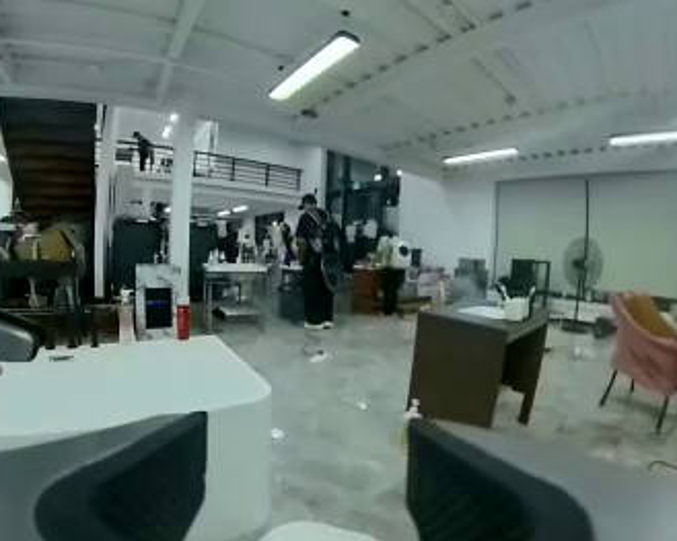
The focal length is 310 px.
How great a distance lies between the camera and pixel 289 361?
2769 millimetres

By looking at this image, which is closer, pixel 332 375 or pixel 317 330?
pixel 332 375

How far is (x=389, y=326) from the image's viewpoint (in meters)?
4.42

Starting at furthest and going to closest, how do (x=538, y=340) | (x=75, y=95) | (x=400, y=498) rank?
(x=75, y=95) → (x=538, y=340) → (x=400, y=498)

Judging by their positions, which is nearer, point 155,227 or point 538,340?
point 538,340

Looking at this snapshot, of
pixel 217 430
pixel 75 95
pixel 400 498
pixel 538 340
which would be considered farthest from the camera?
pixel 75 95

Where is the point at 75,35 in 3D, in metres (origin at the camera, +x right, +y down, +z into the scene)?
(-2.286, -2.097, 1.768)

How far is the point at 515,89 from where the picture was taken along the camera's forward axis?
2975 mm

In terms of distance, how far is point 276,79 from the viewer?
10.003ft

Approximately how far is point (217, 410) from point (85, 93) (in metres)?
3.83

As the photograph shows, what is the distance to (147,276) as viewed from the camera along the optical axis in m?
2.73

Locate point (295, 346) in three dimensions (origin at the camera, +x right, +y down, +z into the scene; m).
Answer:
(-0.452, 0.814, 3.217)

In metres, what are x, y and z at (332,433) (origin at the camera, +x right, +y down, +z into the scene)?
(-0.025, 0.939, 1.675)

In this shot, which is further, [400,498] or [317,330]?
[317,330]

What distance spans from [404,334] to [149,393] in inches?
137.77

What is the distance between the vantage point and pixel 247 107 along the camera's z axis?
3.70 m

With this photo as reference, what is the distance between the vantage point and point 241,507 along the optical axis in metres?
0.89

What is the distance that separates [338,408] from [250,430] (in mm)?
1178

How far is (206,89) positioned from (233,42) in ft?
3.44

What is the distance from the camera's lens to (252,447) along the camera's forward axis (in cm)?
90.6

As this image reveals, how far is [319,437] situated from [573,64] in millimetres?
3837

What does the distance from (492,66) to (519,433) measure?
3179mm

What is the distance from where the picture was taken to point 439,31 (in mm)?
2186
